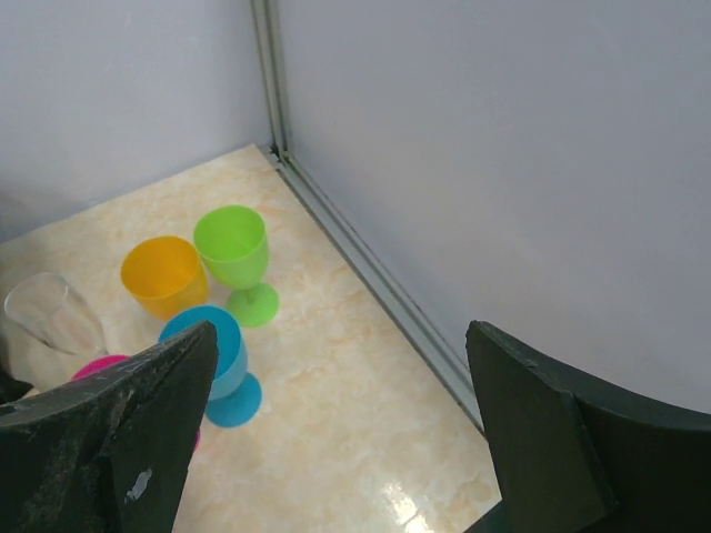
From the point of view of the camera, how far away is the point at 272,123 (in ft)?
2.639

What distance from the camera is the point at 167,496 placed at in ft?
0.349

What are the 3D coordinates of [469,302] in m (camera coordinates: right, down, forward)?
(0.147, 0.042, 0.563)

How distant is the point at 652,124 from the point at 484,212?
0.191 m

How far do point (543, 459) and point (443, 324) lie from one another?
56.6 centimetres

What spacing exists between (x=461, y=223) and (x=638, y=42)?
0.256 m

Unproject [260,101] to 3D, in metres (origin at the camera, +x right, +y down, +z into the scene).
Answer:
(-0.170, -0.302, 0.776)

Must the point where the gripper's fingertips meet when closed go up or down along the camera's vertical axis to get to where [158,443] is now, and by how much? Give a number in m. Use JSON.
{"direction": "down", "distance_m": 0.021}

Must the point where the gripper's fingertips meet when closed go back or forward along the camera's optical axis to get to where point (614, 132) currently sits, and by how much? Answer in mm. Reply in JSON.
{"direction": "forward", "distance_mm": 157}

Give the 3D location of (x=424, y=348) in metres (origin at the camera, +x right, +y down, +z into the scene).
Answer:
(0.100, 0.112, 0.624)

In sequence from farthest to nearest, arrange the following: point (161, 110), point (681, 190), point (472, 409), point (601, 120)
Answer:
point (161, 110) → point (472, 409) → point (601, 120) → point (681, 190)

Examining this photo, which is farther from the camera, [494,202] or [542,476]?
[494,202]

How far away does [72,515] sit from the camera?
0.071m

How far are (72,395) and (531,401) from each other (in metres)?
0.095

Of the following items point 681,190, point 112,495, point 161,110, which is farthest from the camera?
point 161,110

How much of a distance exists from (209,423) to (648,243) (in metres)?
0.501

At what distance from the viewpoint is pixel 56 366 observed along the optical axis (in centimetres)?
57.3

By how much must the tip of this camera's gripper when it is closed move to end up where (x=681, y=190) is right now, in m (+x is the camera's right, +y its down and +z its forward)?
(0.220, -0.073, 0.136)

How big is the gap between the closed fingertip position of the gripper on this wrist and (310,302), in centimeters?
49.2

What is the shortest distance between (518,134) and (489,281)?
0.183 metres

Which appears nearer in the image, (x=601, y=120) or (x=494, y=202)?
(x=601, y=120)

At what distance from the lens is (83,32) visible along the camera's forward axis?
0.562 meters

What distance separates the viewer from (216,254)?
54.3cm

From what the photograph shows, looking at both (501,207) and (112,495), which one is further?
(501,207)

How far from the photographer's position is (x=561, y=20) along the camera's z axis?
0.303 m

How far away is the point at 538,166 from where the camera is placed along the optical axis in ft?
1.231

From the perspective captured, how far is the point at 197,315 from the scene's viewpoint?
446 mm
